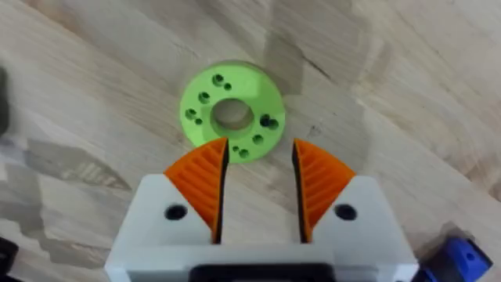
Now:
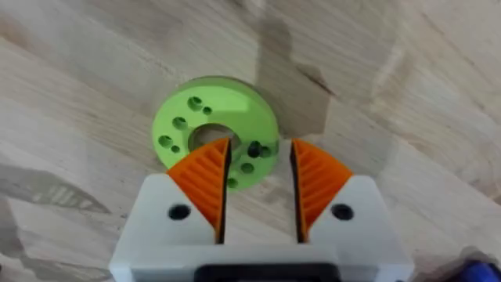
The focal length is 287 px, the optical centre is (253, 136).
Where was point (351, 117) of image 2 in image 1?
[344, 98]
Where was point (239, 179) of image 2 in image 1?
[250, 150]
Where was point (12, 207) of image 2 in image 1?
[41, 184]
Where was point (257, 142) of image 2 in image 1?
[267, 116]
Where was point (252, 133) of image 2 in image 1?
[263, 107]
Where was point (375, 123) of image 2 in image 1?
[363, 103]
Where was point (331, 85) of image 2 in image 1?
[327, 69]
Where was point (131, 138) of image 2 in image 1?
[157, 115]
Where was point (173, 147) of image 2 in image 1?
[197, 120]
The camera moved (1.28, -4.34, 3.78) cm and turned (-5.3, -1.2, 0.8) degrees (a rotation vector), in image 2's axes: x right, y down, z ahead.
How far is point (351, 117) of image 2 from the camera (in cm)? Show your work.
In image 1: (344, 98)
Lens distortion: small
With the camera's turn undone = (344, 98) rotated by (5.3, 1.2, -0.8) degrees = (352, 69)
Parallax in y = 69 - 117 = -48 px
Pixels from centre = 69 - 136 = -67 px
Depth = (focal length · move down - pixels from centre · move ahead) / parallax = (287 · (-4.34) - (-67) · 3.78) / (-48) = (-1245.58 - (-253.26)) / (-48) = -992.32 / (-48) = 20.7 cm
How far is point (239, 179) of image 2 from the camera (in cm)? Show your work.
In image 1: (250, 150)
Lens distortion: small
With the camera's turn undone = (250, 150) rotated by (5.3, 1.2, -0.8) degrees = (256, 123)
Parallax in y = 123 - 179 = -56 px
Pixels from centre = 123 - 136 = -13 px
Depth = (focal length · move down - pixels from centre · move ahead) / parallax = (287 · (-4.34) - (-13) · 3.78) / (-56) = (-1245.58 - (-49.14)) / (-56) = -1196.44 / (-56) = 21.4 cm
